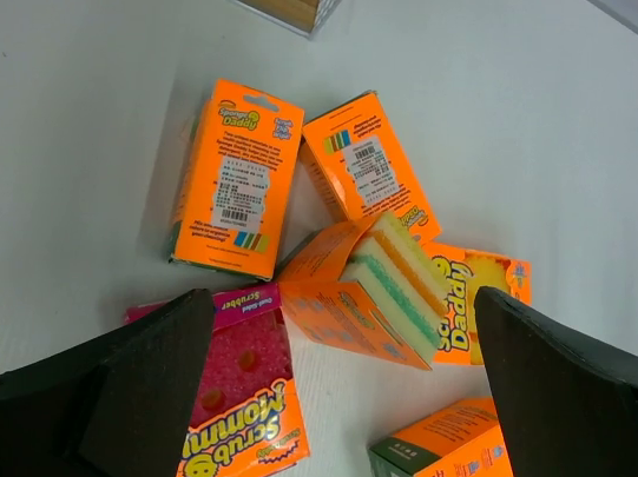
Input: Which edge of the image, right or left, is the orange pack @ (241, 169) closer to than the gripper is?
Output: left
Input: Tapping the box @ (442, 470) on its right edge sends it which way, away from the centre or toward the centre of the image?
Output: toward the centre
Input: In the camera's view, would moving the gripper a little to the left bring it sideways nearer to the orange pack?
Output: yes
